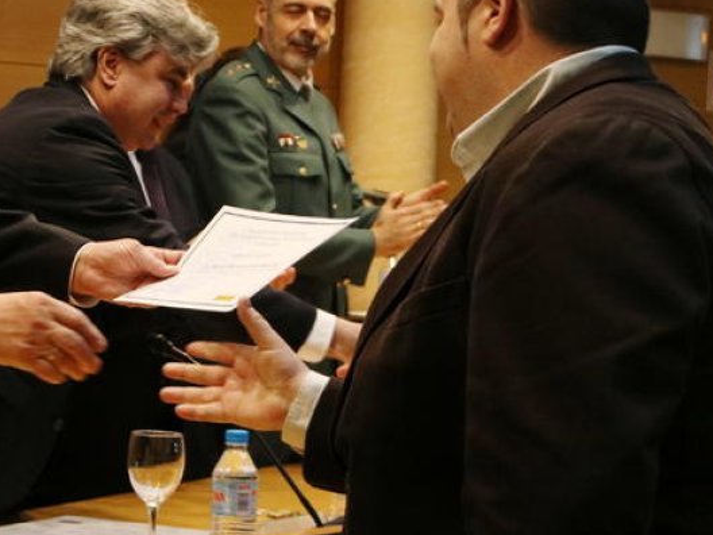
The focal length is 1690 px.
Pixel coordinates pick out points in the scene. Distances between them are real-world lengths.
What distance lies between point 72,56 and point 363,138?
129 inches

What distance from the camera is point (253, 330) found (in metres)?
2.23

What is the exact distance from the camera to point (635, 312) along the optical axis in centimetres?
146

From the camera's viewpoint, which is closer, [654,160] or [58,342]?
[654,160]

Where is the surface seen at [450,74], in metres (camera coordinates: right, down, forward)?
(0.10, -0.20, 1.77)

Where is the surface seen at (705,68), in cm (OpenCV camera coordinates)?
(150, -86, 748)

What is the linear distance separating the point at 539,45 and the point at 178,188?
7.34 ft

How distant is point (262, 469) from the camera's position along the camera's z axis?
3.53m

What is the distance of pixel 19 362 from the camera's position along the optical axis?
212 centimetres

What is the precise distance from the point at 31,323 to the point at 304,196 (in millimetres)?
2656

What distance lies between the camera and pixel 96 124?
10.6 ft

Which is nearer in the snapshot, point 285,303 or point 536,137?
point 536,137

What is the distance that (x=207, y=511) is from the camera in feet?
9.44

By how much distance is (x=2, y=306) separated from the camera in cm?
209

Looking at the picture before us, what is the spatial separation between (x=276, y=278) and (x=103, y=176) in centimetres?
82

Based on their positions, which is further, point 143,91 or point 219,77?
point 219,77

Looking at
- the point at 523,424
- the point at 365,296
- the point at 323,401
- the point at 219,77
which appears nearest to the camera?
the point at 523,424

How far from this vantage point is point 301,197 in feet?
15.5

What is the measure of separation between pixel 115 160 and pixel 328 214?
5.41 feet

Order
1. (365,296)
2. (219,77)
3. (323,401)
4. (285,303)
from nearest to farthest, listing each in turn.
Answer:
(323,401)
(285,303)
(219,77)
(365,296)

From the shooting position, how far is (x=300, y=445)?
83.8 inches

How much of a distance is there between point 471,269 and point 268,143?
3124 millimetres

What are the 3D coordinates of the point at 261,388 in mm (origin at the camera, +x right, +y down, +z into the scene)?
(-125, 159, 2224)
